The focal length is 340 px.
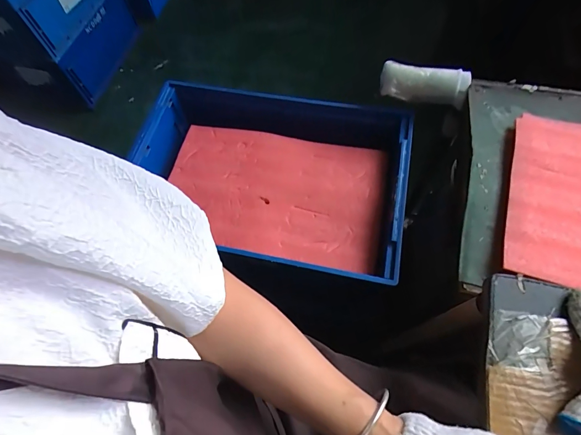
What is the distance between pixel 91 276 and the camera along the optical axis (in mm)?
174

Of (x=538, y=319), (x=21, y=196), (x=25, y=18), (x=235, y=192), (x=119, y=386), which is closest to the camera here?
(x=21, y=196)

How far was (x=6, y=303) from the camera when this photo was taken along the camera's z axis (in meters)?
0.151

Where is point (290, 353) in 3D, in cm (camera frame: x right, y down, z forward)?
(0.0, 11.3, 28.6)

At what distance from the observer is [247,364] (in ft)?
0.941

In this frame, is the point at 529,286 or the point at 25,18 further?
the point at 25,18

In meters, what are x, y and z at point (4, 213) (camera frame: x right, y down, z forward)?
(-0.113, -0.001, 0.135)

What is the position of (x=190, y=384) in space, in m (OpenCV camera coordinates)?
(-0.060, 0.101, 0.206)

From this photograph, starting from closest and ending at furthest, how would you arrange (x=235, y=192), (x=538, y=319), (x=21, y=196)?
(x=21, y=196), (x=538, y=319), (x=235, y=192)

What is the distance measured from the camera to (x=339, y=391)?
10.96 inches

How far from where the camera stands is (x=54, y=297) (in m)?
0.166

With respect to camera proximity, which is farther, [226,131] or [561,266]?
[226,131]

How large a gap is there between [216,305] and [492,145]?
1.626 ft

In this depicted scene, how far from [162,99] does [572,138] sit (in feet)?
2.430

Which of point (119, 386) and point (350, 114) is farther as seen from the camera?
point (350, 114)

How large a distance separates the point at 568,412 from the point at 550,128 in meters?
0.423

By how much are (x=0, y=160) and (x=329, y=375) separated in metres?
0.262

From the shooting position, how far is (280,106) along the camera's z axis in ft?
2.302

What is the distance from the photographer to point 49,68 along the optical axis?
119.6 cm

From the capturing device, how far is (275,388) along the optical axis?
0.942 feet

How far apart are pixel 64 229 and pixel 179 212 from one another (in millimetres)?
113

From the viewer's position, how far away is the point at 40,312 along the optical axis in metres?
0.158
